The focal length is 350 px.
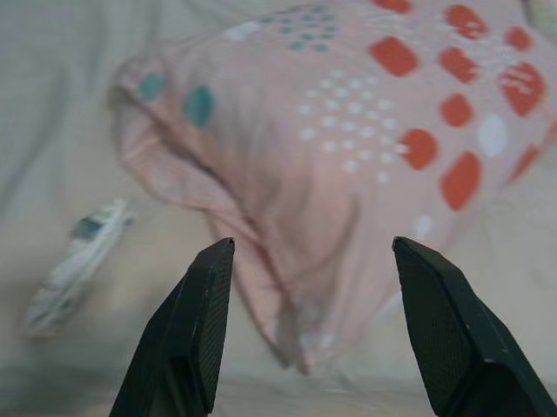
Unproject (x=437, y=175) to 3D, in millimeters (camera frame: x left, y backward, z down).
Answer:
(-160, -358, -31)

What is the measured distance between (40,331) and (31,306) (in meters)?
0.024

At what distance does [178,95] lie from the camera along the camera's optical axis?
14.64 inches

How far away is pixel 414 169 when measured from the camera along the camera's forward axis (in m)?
0.351

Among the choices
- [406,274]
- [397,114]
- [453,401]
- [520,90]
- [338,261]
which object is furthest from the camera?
[520,90]

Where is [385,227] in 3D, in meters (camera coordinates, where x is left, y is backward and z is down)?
(-0.098, -0.327, 0.020)

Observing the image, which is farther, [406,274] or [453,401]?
[406,274]

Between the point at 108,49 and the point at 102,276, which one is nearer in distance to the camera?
the point at 102,276

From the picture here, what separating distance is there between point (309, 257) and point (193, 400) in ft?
0.871

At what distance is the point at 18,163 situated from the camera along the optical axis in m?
0.377

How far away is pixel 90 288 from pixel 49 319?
0.040 metres

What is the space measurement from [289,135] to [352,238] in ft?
0.373

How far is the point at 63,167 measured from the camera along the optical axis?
386 mm

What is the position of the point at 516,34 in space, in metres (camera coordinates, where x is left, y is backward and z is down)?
(-0.326, -0.485, -0.236)

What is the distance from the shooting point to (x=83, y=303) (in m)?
0.333

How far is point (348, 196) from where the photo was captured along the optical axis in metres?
0.327

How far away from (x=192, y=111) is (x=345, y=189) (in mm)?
178

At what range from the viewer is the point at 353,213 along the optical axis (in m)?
0.324

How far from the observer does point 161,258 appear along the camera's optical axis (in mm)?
368

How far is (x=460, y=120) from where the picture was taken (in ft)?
1.271

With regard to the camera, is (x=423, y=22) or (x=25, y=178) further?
(x=423, y=22)

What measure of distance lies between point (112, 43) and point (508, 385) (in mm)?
563

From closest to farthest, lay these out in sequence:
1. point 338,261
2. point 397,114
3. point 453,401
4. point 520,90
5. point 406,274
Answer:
1. point 453,401
2. point 406,274
3. point 338,261
4. point 397,114
5. point 520,90
